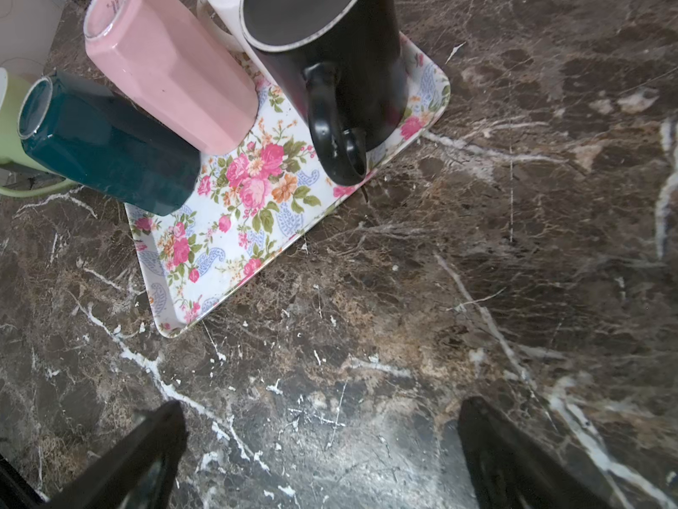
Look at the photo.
- If this image were projected onto a see-through screen, is the pink mug seen at (152, 48) on the right or left for viewers on the projector's side?
A. left B. right
- A.
- Looking from the camera, should the label 'the pink mug seen at (152, 48) is on the left of the black mug seen at (325, 45)' be rejected?
A. yes B. no
- B.
